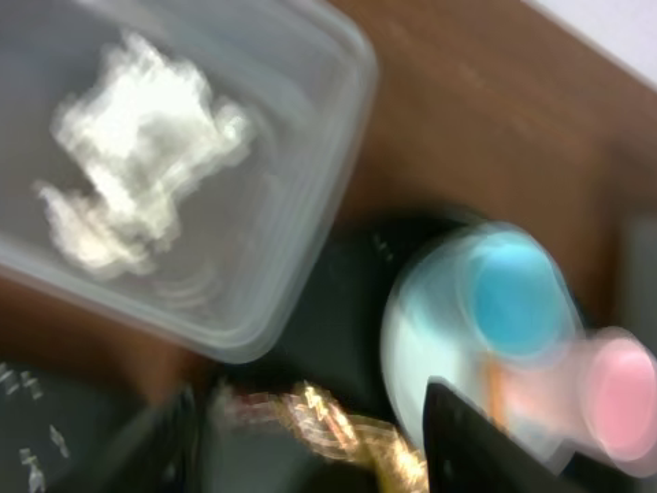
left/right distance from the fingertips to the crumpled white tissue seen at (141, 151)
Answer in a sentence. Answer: To line the gripper up with the crumpled white tissue seen at (141, 151), it needs to move 10.9 cm to the left.
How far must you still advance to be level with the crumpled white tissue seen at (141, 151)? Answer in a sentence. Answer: The crumpled white tissue seen at (141, 151) lies ahead of the gripper tips, along the gripper axis, by 21.0 cm.
